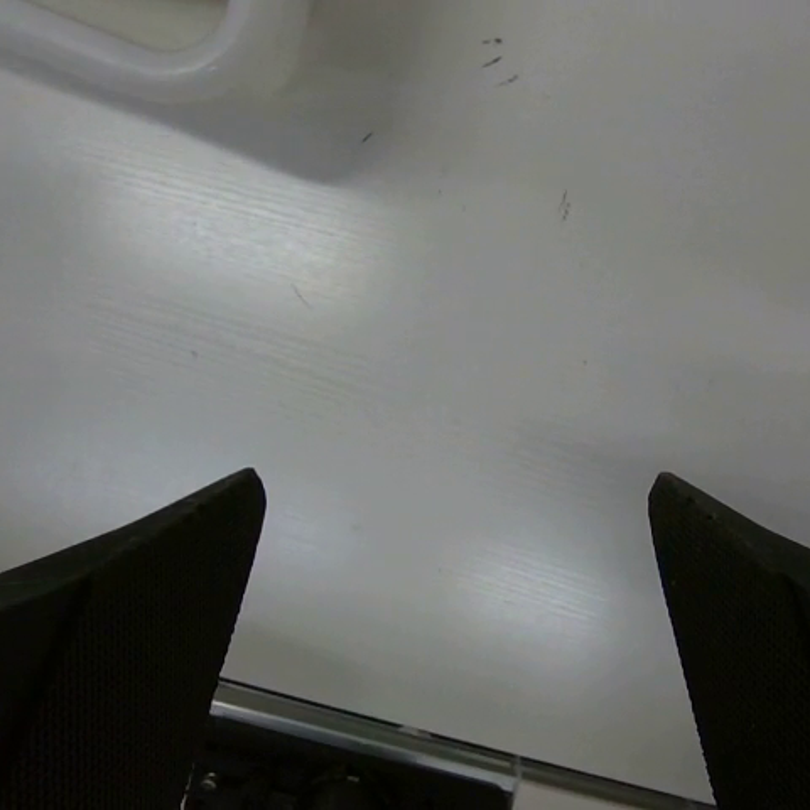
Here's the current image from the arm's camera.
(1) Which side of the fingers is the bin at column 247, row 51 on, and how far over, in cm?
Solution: From here, 8.5 cm left.
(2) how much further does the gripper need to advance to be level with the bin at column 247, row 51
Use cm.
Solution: It's 18.1 cm.
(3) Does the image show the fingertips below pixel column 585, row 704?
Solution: No.
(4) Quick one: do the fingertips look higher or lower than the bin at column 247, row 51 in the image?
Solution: In the image, the fingertips appear lower than the bin at column 247, row 51.
